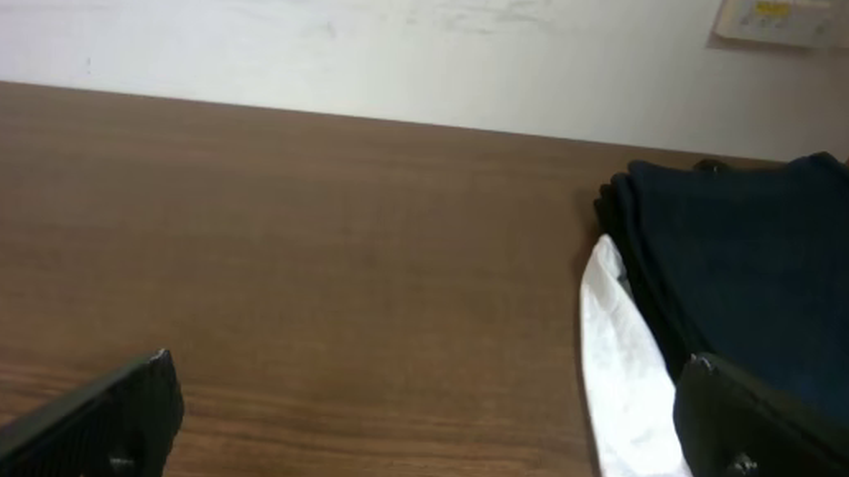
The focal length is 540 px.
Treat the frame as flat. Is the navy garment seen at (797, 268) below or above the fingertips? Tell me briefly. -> In the frame, the navy garment seen at (797, 268) is above the fingertips.
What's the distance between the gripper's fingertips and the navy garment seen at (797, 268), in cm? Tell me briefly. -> That's about 40.7 cm.
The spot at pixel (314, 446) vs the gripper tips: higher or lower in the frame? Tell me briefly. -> In the frame, the spot at pixel (314, 446) appears lower than the gripper tips.
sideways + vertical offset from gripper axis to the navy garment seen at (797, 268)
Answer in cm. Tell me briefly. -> Move 27.3 cm to the right and 15.0 cm down.
